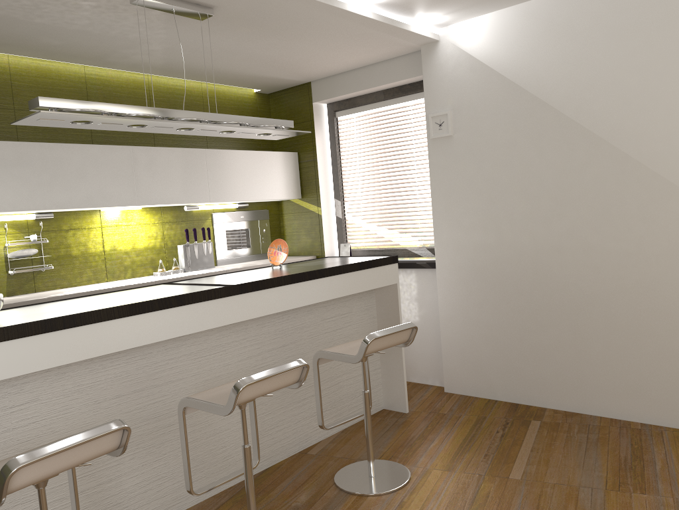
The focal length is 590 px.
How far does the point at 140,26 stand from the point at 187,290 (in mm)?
1686

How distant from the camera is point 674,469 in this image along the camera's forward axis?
3.05 meters

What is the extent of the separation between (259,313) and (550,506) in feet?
5.64

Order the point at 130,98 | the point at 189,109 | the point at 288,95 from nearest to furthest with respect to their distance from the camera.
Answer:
1. the point at 130,98
2. the point at 189,109
3. the point at 288,95

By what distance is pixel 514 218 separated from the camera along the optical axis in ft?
13.5

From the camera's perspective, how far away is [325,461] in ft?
11.5

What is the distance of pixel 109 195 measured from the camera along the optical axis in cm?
410

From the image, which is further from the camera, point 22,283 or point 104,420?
point 22,283

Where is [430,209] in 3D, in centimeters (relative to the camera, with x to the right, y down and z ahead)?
(76, -38, 488)

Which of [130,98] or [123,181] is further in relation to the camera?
[130,98]

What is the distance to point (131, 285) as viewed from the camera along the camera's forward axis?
4.08 meters

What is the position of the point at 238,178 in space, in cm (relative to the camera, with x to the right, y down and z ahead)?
(-85, -65, 497)

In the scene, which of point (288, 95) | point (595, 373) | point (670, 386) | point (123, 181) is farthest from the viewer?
point (288, 95)

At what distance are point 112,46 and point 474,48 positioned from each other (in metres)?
2.47

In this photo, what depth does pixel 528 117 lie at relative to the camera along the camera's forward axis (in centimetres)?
396

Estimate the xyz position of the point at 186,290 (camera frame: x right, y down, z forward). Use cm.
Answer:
(-78, 18, 301)

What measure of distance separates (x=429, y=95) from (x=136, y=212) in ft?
8.00

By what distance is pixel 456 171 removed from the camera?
171 inches

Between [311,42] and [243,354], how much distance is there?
7.30ft

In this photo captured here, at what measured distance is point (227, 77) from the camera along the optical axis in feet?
16.1

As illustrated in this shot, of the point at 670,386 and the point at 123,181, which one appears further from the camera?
the point at 123,181

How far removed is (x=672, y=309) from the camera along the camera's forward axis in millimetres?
3517

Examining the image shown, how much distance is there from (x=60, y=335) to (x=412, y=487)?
190 centimetres
